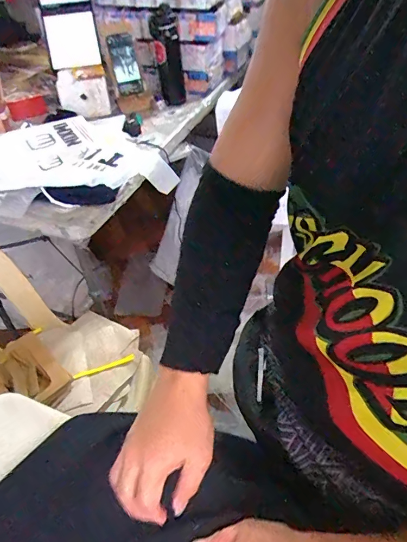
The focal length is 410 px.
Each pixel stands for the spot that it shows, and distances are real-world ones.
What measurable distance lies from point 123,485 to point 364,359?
28.7 cm

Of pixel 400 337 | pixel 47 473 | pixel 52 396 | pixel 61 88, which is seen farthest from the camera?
pixel 61 88

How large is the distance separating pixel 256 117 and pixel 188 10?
113.8cm

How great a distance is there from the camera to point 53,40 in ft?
4.41

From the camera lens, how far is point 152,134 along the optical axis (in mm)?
1229

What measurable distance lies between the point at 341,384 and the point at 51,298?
4.920ft

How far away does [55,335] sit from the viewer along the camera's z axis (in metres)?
1.07

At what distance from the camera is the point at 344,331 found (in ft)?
0.90

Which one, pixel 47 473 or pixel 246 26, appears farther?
pixel 246 26

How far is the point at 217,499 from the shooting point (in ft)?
1.64

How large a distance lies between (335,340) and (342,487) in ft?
0.73

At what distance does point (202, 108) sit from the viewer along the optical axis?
1.38 metres

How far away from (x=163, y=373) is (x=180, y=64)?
1.18 meters

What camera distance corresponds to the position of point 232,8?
55.72 inches

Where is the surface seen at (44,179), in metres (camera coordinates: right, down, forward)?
(-0.366, -0.210, 0.948)

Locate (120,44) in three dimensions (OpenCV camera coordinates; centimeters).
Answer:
(-25.8, -70.3, 127.7)

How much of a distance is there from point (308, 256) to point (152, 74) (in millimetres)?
1205

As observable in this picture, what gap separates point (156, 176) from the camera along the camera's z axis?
1161 millimetres

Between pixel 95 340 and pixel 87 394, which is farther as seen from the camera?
pixel 95 340

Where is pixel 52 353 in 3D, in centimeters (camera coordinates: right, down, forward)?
(-37.0, 20.3, 101.4)

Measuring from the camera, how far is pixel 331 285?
322 millimetres

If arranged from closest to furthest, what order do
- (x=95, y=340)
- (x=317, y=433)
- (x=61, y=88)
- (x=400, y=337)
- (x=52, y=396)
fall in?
(x=400, y=337), (x=317, y=433), (x=52, y=396), (x=95, y=340), (x=61, y=88)

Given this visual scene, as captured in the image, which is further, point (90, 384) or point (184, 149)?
point (184, 149)
